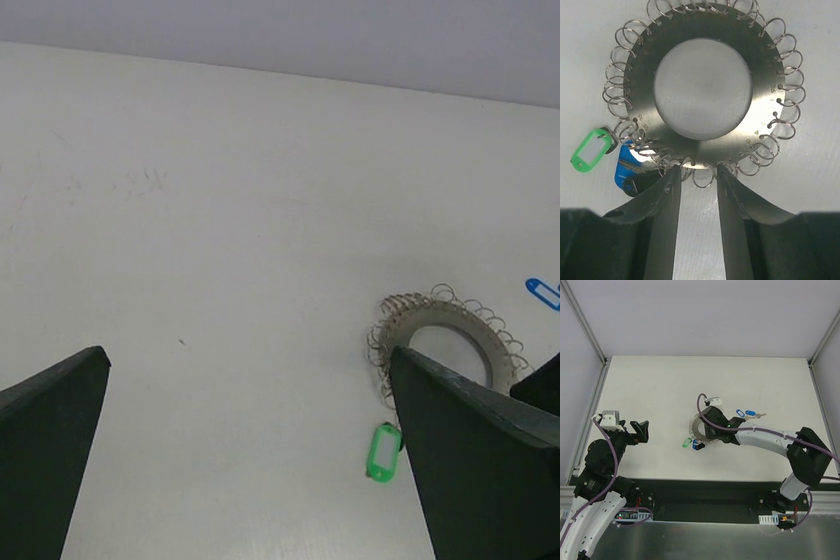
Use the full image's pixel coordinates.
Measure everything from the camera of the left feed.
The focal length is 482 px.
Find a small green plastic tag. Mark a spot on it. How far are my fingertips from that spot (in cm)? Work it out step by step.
Where the fingertips would meet: pixel (246, 356), depth ≈ 14.9 cm
Small green plastic tag: pixel (383, 454), depth ≈ 39.1 cm
Ahead = object depth - fingertip depth = 39.1 - 14.9 = 24.2 cm
Right of the fingertips ≈ 10.9 cm
Down from the fingertips ≈ 10.8 cm
Total distance = √(ahead² + right² + down²) = √(24.2² + 10.9² + 10.8²) = 28.7 cm
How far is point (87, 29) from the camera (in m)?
0.59
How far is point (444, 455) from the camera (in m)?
0.11
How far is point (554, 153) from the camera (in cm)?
69.8
